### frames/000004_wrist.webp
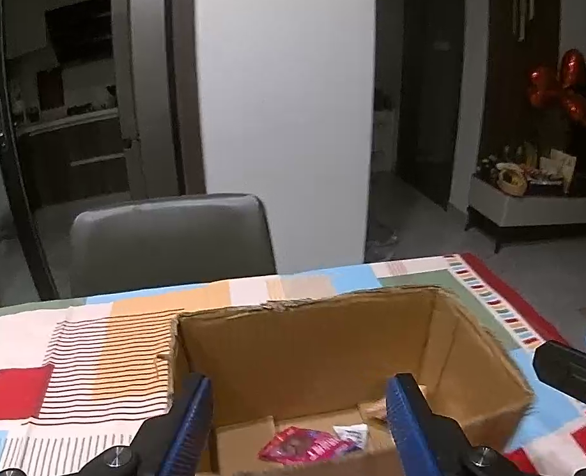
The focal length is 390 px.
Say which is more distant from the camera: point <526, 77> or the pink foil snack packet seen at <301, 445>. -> Point <526, 77> is the more distant one.
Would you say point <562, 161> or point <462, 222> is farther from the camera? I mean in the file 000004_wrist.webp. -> The farther one is point <462, 222>.
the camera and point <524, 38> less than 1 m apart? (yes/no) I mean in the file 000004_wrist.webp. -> No
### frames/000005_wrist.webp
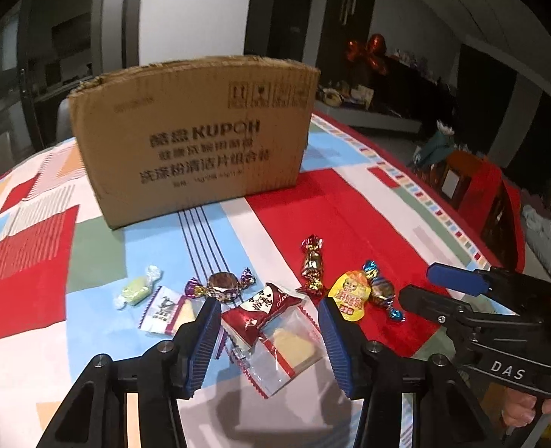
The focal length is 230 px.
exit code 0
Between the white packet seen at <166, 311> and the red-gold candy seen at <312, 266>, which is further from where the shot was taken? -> The red-gold candy is deeper.
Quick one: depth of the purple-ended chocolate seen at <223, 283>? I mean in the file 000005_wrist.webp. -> Its depth is about 0.17 m.
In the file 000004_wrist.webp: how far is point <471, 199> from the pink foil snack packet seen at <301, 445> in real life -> They're about 2.47 m apart.
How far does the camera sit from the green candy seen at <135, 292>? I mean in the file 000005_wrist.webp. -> About 0.16 m.
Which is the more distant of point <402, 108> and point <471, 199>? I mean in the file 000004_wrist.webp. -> Point <402, 108> lies farther out.
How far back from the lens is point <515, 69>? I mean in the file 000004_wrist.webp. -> Around 2.10 m.
